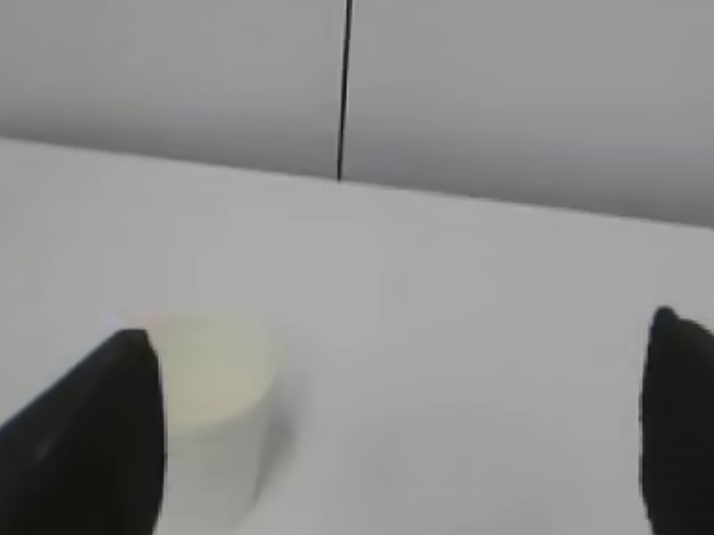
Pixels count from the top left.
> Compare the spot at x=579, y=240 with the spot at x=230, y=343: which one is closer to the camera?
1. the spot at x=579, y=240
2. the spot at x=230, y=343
2.
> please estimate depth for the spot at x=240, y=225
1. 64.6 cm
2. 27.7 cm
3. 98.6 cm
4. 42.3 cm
1.
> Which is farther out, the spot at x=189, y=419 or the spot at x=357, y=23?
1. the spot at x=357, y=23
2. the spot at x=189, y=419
1.
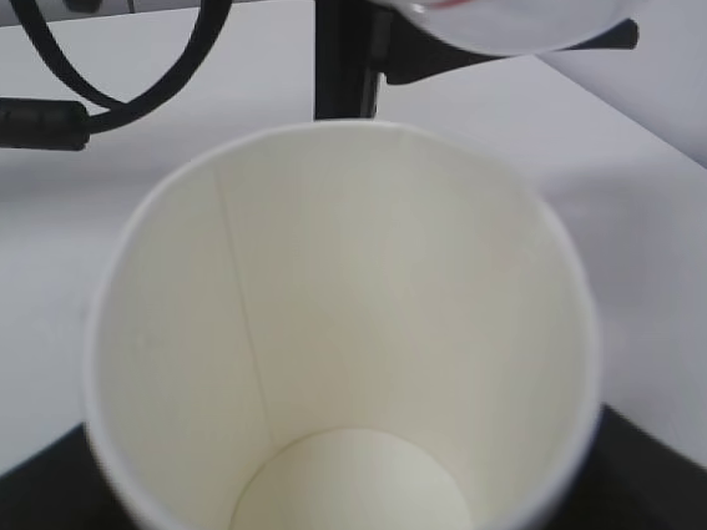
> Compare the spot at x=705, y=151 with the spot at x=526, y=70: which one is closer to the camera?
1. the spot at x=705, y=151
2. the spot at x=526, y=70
1.
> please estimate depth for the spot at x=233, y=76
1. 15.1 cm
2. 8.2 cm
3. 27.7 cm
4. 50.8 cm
4.
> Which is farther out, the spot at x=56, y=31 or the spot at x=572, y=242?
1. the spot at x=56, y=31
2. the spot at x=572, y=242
1.
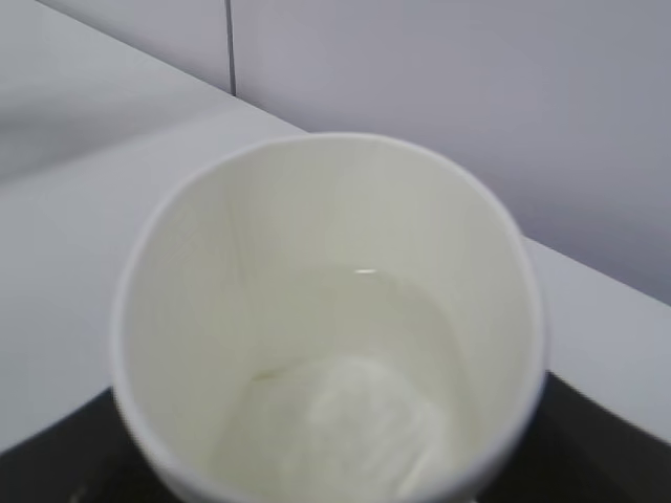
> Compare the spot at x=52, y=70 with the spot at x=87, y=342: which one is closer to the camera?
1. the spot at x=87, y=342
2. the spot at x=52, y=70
1.
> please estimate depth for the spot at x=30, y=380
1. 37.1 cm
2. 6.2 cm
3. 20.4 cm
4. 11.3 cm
3.
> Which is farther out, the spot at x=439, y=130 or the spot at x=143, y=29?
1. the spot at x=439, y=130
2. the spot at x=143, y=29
2.
